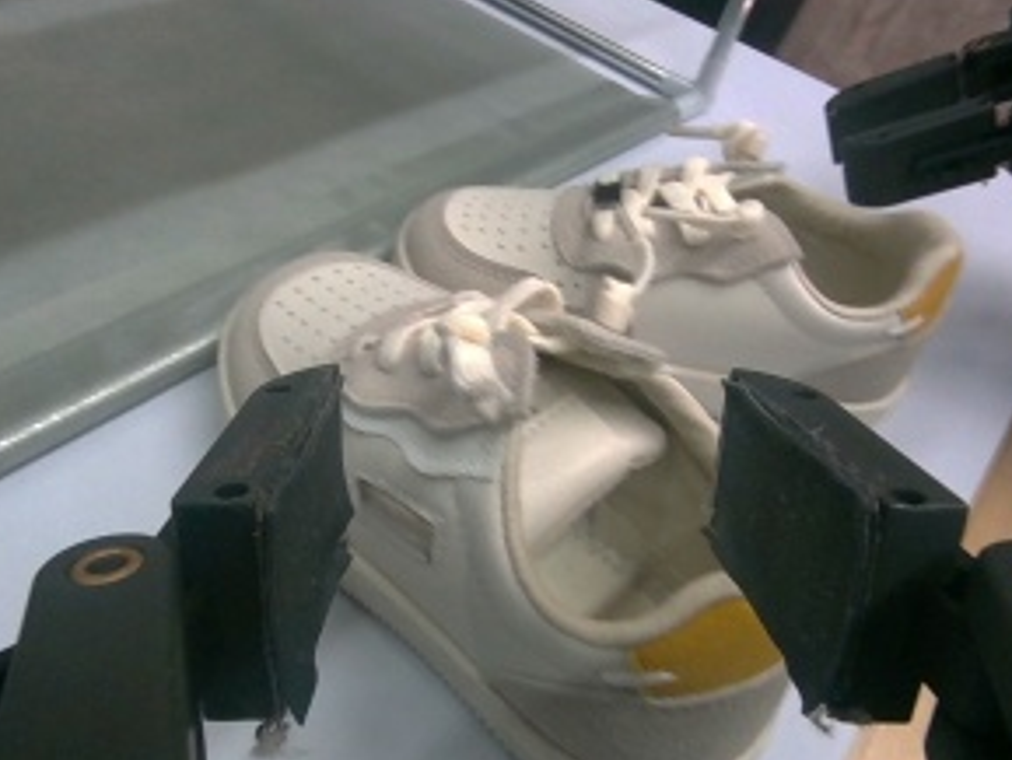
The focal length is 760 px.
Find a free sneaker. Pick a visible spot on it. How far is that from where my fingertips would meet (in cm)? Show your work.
Where the fingertips would meet: pixel (527, 453), depth: about 11.4 cm
Free sneaker: pixel (558, 513), depth: about 15.4 cm
Ahead = object depth - fingertip depth = 15.4 - 11.4 = 4.0 cm
Right of the fingertips: about 1.0 cm
Down from the fingertips: about 1.5 cm
Total distance = sqrt(ahead^2 + right^2 + down^2) = sqrt(4.0^2 + 1.0^2 + 1.5^2) = 4.4 cm
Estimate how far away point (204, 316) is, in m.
0.227
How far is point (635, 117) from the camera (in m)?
0.357
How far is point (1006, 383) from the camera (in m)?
0.281
